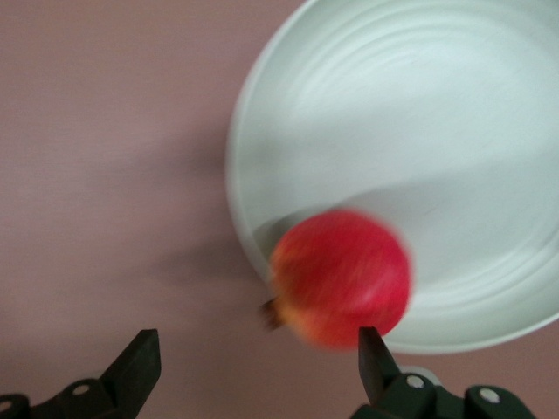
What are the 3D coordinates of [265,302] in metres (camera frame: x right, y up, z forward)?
(-0.012, -0.068, 0.253)

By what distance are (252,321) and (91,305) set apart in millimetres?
140

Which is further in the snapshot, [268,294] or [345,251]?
[268,294]

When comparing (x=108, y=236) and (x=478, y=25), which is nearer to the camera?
(x=478, y=25)

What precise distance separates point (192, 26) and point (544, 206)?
234mm

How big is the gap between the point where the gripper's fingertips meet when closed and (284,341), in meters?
0.106

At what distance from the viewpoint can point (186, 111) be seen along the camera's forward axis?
0.219 meters

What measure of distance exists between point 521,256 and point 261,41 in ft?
0.668

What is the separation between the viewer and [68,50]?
0.220 meters

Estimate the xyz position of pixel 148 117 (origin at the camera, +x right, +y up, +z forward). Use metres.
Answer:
(-0.089, 0.062, 0.225)

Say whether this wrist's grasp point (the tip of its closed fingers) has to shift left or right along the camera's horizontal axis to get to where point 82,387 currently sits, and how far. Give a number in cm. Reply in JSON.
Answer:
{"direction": "left", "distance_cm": 5.1}

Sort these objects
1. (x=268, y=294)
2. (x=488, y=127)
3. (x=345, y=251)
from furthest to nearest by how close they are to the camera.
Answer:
(x=268, y=294)
(x=488, y=127)
(x=345, y=251)

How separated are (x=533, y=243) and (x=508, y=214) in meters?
0.023

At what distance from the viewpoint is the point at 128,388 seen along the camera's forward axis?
0.389 ft

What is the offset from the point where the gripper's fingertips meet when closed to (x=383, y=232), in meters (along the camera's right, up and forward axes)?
(0.064, 0.048, 0.012)

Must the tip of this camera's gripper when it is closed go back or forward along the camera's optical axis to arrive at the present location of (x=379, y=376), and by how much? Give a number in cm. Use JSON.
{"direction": "back", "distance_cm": 4.9}

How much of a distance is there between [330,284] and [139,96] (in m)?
0.172

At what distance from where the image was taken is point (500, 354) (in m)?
0.233

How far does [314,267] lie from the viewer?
0.551 feet

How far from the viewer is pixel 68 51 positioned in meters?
0.220

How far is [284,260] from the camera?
0.182m

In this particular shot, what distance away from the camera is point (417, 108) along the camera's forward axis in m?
0.192

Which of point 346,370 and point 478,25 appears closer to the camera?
point 478,25

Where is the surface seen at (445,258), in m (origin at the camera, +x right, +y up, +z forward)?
(0.105, -0.031, 0.214)

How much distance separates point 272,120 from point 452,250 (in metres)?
0.138

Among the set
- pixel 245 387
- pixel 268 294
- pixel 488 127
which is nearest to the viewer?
pixel 488 127

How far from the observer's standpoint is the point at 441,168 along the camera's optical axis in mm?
200
